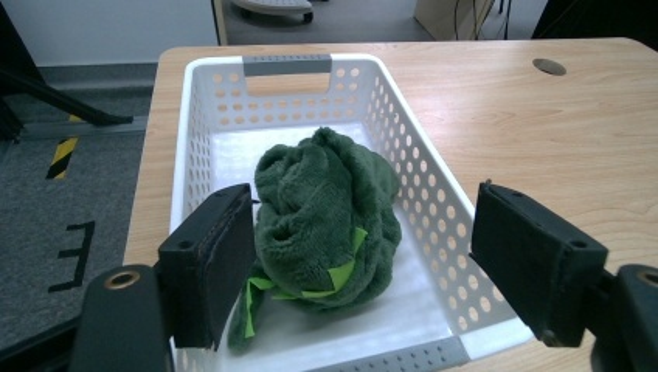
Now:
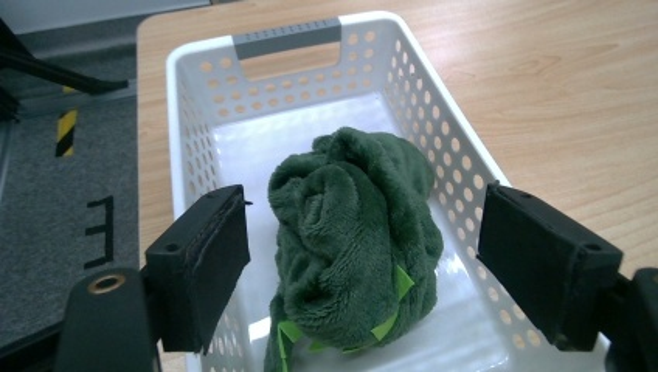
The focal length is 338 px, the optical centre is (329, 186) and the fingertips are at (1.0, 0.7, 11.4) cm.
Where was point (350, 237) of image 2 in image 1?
[318, 188]
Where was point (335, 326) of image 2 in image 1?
[298, 254]
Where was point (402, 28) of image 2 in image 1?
[381, 67]
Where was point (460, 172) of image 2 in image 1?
[426, 189]
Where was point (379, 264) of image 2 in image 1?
[340, 215]
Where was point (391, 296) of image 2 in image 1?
[348, 244]
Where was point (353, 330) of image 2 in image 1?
[312, 265]
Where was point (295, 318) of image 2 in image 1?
[265, 247]
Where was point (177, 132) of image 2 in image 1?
[185, 129]
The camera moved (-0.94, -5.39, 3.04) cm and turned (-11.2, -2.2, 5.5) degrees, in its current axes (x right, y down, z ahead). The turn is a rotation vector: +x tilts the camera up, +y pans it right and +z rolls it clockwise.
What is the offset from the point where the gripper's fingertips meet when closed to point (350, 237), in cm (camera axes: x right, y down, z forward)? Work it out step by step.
In image 1: (318, 188)
Lens distortion: small
Corrected for the turn = (318, 188) rotated by (11.2, 2.2, -5.5) degrees = (328, 122)
Parallax in y = 122 - 237 = -115 px
Pixels from centre = 122 - 186 = -64 px
Depth = (focal length * move down - pixels from centre * move ahead) / parallax = (338 * (-5.39) - (-64) * 3.04) / (-115) = (-1821.82 - (-194.56)) / (-115) = -1627.26 / (-115) = 14.2 cm
Right of the camera = (x - centre x) * depth / focal length = (350 - 329) * 14.2 / 338 = 0.9 cm
Down from the camera = (y - centre y) * depth / focal length = (237 - 186) * 14.2 / 338 = 2.1 cm
From the fingertips = (right, down, depth) - fingertips = (0.9, 2.1, 14.2) - (1.0, 0.7, 11.4) = (-0.1, 1.4, 2.8) cm
Would closing now pinch that exact spot? no
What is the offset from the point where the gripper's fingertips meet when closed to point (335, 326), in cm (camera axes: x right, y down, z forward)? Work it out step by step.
In image 1: (298, 254)
Lens distortion: small
Corrected for the turn = (298, 254) rotated by (11.2, 2.2, -5.5) degrees = (315, 189)
Parallax in y = 189 - 326 = -137 px
Pixels from centre = 189 - 186 = 3 px
Depth = (focal length * move down - pixels from centre * move ahead) / parallax = (338 * (-5.39) - 3 * 3.04) / (-137) = (-1821.82 - 9.12) / (-137) = -1830.94 / (-137) = 13.4 cm
Right of the camera = (x - centre x) * depth / focal length = (335 - 329) * 13.4 / 338 = 0.2 cm
Down from the camera = (y - centre y) * depth / focal length = (326 - 186) * 13.4 / 338 = 5.6 cm
From the fingertips = (right, down, depth) - fingertips = (0.2, 5.6, 13.4) - (1.0, 0.7, 11.4) = (-0.8, 4.9, 2.0) cm
Would closing now pinch that exact spot? no
